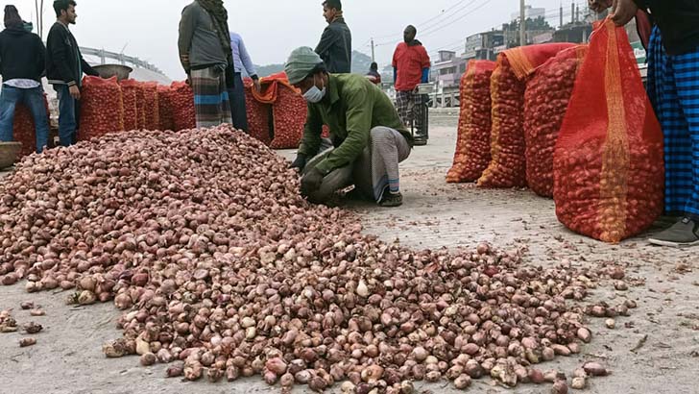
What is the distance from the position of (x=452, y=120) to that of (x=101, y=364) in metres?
13.4

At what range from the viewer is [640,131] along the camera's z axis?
2.66 m

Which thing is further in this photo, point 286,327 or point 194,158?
point 194,158

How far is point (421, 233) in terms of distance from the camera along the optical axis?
2984 millimetres

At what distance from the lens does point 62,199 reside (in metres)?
2.90

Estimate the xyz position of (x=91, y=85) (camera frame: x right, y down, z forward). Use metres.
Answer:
(-2.68, -1.16, 6.03)

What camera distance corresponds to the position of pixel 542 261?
2432 millimetres

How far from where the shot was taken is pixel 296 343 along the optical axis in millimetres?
1622

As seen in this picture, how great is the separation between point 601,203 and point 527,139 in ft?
3.35

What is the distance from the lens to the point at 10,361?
5.44ft

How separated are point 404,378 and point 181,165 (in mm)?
2249

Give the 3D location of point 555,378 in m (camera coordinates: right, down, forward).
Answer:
(0.52, 0.45, 1.45)

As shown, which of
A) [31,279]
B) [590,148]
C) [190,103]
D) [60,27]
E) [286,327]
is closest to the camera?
[286,327]

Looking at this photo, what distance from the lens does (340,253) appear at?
219 centimetres

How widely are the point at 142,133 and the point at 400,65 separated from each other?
4.43 meters

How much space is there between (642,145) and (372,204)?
173 centimetres

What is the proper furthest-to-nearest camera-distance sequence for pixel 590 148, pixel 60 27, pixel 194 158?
pixel 60 27 > pixel 194 158 > pixel 590 148

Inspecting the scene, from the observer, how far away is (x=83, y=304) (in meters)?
2.08

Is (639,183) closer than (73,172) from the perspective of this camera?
Yes

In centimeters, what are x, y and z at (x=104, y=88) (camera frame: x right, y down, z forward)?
(-259, -114, 612)

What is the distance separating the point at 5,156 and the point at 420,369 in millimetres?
5301

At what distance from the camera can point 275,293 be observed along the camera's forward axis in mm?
1854

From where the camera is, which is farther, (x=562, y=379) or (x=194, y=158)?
(x=194, y=158)
